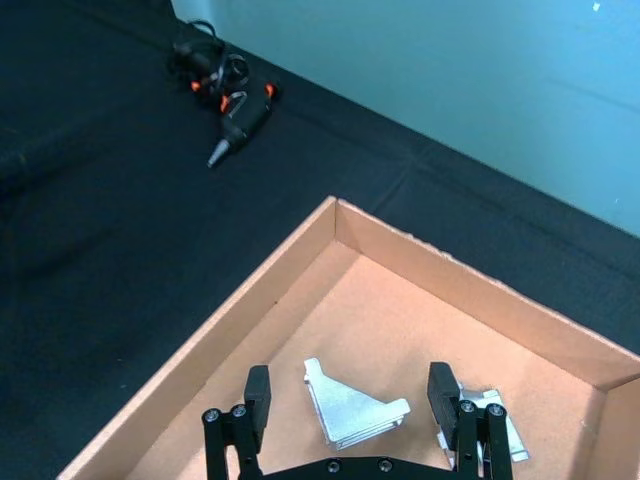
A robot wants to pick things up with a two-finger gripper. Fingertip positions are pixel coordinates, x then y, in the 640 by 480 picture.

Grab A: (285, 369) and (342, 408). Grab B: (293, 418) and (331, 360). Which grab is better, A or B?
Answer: B

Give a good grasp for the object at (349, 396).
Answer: [[317, 470], [356, 384]]

